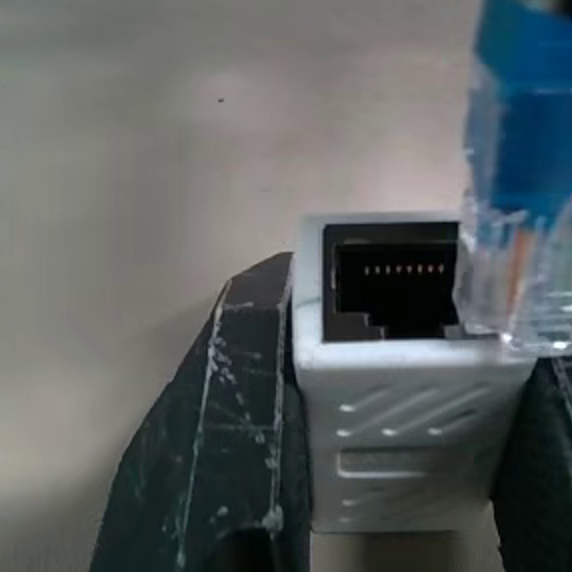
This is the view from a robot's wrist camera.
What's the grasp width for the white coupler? 20 mm
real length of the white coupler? 34 mm
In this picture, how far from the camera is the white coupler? 69 mm
